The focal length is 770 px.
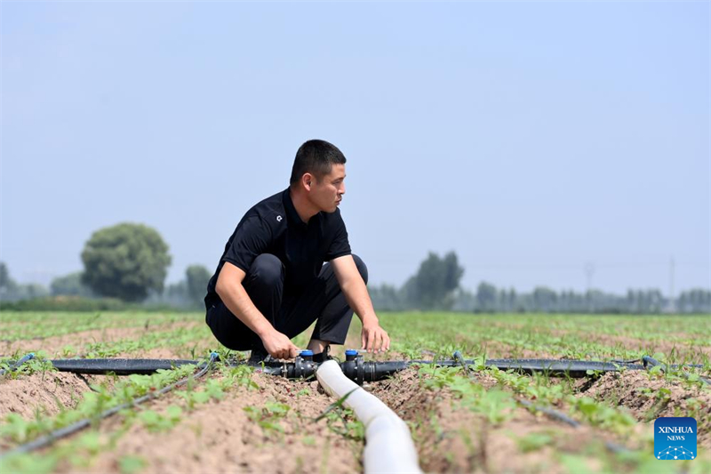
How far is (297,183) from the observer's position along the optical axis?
16.8 ft

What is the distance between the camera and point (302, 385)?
4.70 m

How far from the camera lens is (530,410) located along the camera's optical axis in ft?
10.0

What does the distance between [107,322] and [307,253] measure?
13631mm

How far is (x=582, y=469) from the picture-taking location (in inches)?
81.4

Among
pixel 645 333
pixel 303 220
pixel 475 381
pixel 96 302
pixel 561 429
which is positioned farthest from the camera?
pixel 96 302

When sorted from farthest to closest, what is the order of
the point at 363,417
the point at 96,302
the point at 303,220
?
the point at 96,302 → the point at 303,220 → the point at 363,417

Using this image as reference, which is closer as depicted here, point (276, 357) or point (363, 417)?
point (363, 417)

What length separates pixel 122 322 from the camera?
1772 centimetres

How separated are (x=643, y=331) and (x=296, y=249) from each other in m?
11.9

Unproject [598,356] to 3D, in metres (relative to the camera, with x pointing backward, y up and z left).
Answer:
(-6.01, -0.94, -1.91)

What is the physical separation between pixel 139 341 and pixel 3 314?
1682cm

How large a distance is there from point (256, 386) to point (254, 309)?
0.72 metres

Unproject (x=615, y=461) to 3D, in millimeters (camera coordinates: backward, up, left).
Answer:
(-2271, -665, -772)

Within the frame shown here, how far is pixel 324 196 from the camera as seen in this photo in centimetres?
496

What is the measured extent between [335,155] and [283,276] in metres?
0.94

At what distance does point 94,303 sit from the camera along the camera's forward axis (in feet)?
141

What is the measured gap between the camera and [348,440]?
3344mm

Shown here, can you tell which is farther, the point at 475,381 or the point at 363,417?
the point at 475,381

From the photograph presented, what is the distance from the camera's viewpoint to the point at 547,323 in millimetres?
18719

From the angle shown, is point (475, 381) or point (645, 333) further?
point (645, 333)

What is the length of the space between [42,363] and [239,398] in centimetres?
212

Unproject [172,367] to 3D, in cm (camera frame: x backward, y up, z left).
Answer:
(-478, -82, 114)
